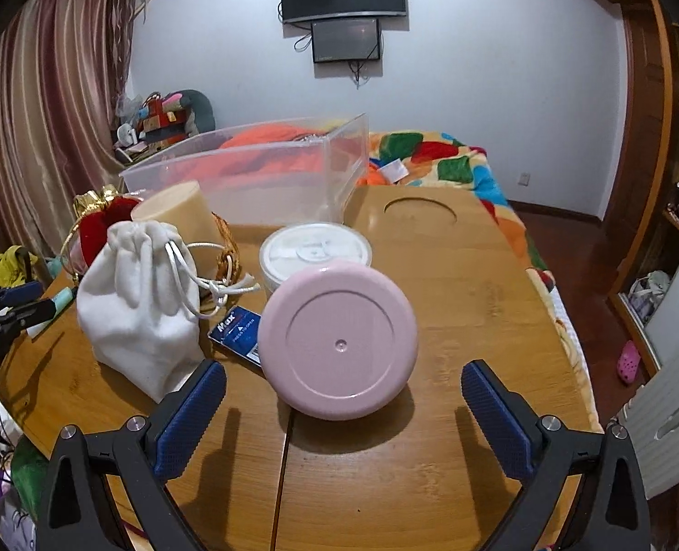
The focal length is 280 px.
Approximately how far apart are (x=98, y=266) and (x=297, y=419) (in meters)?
0.13

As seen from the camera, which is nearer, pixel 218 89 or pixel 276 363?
pixel 276 363

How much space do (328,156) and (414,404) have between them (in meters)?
0.16

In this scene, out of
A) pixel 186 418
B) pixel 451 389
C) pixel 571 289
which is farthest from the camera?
pixel 571 289

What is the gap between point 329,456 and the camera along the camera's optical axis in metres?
0.10

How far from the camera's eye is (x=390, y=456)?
98mm

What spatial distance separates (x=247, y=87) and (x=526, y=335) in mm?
1969

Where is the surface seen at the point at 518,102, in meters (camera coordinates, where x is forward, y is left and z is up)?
(1.276, -1.123, 1.110)

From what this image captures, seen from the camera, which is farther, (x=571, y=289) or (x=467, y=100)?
(x=467, y=100)

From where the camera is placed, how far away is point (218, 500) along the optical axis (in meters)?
0.08

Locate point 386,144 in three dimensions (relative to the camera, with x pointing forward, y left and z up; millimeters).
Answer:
(903, -162, 455)

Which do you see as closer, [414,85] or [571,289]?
[571,289]

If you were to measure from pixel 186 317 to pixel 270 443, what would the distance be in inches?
2.71

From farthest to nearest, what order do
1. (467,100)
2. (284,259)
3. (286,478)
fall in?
(467,100)
(284,259)
(286,478)

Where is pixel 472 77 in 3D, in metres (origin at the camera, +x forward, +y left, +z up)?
(1.261, -0.798, 1.206)

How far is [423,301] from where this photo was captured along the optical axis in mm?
167

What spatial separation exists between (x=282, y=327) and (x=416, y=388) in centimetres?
7.1

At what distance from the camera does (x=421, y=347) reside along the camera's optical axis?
0.14 m

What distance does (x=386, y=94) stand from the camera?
4.728 feet

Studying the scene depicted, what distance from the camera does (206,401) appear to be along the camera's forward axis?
0.09 m

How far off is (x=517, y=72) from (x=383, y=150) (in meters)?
1.29

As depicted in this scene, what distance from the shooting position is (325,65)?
1367 millimetres

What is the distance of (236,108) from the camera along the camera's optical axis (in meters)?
1.57
